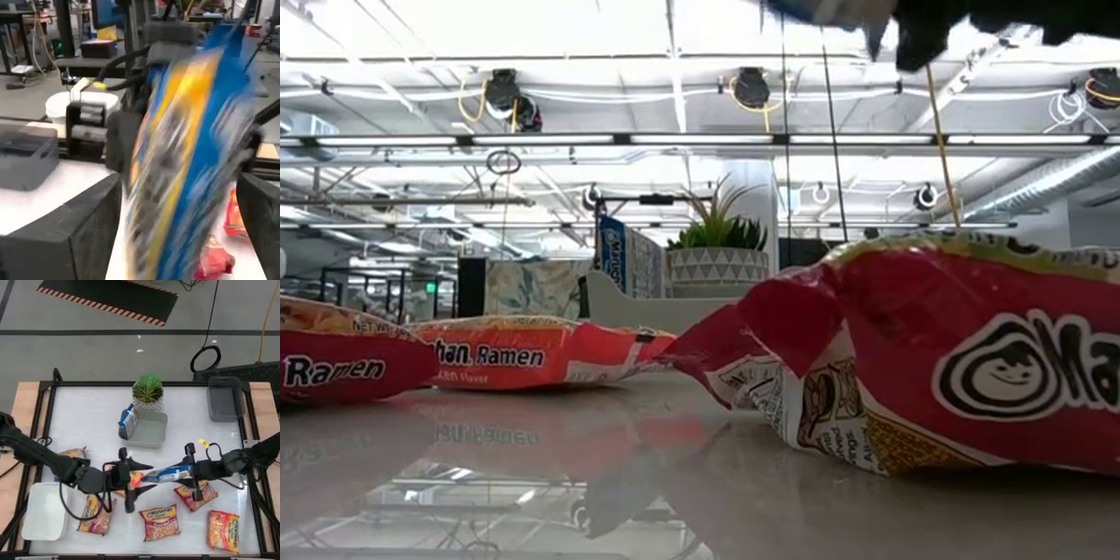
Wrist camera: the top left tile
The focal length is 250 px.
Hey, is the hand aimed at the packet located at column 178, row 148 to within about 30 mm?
yes
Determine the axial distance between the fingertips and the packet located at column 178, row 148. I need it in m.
Roughly 0.005 m ahead of the tips.
